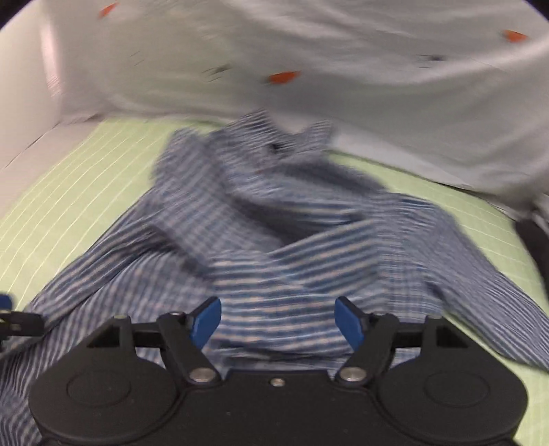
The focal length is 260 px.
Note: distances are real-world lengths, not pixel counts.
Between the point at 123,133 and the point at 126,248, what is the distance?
1.042ft

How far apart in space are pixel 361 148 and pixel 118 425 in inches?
18.80

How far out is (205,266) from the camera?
21.4cm

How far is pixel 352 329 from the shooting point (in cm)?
10.2

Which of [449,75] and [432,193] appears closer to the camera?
[449,75]

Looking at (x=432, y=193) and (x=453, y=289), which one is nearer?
(x=453, y=289)

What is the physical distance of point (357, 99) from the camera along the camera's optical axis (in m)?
0.383

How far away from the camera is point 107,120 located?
0.423m

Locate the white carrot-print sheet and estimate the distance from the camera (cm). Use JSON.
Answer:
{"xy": [308, 51], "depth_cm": 33.7}

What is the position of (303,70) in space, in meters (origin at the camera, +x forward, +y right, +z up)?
(0.363, 0.037, 0.282)

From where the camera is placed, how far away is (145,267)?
0.676 feet

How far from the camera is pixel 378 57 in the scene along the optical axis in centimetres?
32.2

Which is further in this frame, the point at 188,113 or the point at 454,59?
the point at 188,113

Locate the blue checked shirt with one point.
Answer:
[275, 246]

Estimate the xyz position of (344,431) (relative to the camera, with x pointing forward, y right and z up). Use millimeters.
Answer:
(38, 12, -37)

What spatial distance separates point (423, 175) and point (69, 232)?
1.922 ft

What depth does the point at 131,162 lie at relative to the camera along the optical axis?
1.105 feet

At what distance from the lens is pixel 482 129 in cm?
34.4

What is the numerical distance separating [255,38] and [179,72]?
15.7 cm
